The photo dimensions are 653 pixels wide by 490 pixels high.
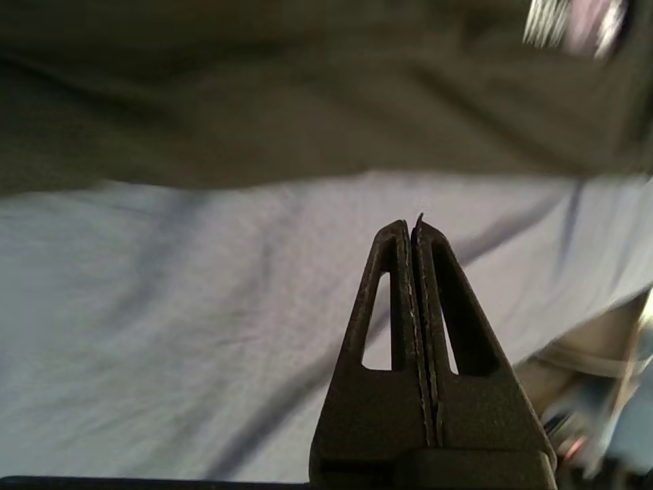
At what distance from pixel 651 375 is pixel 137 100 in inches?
58.24

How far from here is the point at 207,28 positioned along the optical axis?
152 mm

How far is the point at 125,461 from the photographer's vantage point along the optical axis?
7.15 inches

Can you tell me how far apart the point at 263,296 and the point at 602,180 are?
1.181ft

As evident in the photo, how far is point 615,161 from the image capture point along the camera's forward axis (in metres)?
0.390

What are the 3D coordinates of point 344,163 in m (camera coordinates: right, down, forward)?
(0.008, -0.036, 0.197)

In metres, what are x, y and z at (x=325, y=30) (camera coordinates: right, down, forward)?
(0.000, -0.086, 0.179)

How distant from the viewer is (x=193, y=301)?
177 mm

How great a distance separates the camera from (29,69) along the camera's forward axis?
126 millimetres

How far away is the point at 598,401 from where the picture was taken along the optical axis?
1.266 metres

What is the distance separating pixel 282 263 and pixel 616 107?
1.172 feet

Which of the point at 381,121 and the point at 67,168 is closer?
the point at 67,168

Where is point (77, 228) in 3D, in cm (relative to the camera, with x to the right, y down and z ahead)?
(-7.6, -0.5, 14.4)

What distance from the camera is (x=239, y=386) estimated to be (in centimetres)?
20.6

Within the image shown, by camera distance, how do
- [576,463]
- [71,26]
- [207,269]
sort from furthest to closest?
1. [576,463]
2. [207,269]
3. [71,26]

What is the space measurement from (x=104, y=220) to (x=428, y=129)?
153 millimetres

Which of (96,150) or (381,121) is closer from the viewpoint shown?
(96,150)

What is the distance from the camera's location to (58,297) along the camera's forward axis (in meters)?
0.146

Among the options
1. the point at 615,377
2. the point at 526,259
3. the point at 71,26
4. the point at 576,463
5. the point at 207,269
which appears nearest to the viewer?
the point at 71,26

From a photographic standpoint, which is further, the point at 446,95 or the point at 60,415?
the point at 446,95

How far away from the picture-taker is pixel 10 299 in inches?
5.45

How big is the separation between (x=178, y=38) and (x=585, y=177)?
353 millimetres

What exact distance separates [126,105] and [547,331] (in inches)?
18.45
